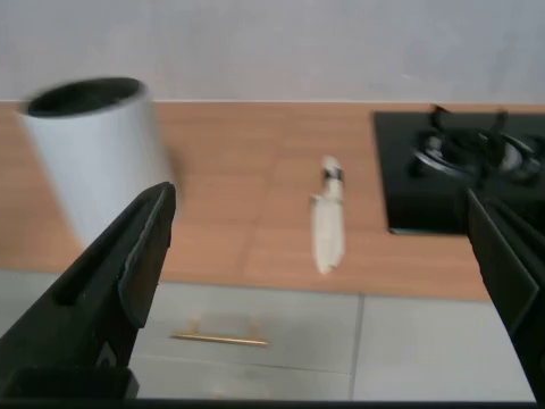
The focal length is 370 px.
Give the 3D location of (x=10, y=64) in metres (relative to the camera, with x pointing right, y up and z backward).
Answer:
(-0.718, 0.385, -1.033)

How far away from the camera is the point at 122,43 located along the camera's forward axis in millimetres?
946

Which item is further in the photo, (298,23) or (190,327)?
(298,23)

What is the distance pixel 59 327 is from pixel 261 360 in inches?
25.80

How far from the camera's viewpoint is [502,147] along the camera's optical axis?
2.146 feet

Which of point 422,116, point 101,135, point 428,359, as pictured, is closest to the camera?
point 101,135

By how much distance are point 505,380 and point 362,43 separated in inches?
29.64

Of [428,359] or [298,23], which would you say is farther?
[298,23]

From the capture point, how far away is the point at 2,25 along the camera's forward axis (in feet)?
3.170

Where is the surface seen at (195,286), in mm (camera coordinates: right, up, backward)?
(-111, -119, -539)

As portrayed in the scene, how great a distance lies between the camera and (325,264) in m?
0.475

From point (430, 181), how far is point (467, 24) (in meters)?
0.446

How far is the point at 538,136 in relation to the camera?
70.5 centimetres

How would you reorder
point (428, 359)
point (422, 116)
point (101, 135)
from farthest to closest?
point (422, 116), point (428, 359), point (101, 135)

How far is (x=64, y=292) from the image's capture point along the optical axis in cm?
8.3

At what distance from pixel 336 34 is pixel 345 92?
14.3 cm

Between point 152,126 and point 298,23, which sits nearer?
point 152,126

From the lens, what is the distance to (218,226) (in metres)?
0.553

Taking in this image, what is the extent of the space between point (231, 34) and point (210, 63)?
9.3 centimetres

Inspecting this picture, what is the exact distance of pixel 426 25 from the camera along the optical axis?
2.673 ft

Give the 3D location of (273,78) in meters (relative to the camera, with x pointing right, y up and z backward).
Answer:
(0.001, 0.321, -0.943)

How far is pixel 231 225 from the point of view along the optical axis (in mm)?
554

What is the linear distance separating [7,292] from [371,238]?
593 millimetres
